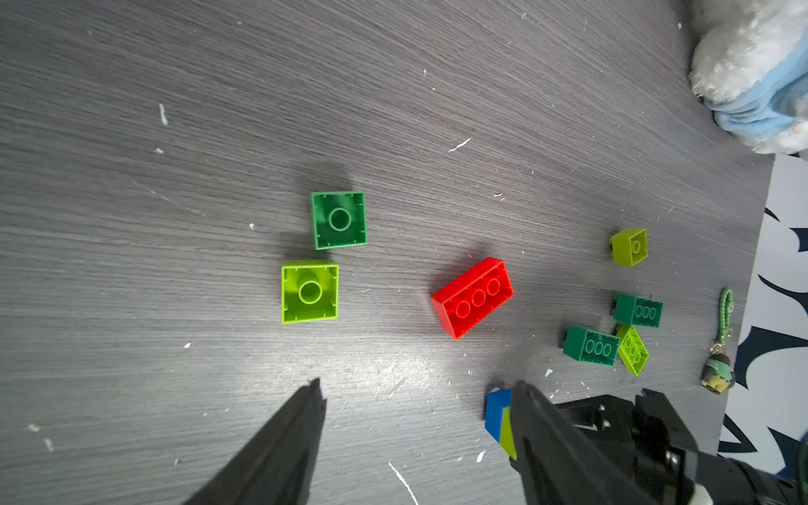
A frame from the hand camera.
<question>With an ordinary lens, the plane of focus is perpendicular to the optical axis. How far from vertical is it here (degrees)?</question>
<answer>65</answer>
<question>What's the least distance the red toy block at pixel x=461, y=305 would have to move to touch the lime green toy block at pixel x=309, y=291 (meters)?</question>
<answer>0.07</answer>
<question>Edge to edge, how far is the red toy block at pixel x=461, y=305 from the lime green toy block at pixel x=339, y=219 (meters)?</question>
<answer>0.07</answer>
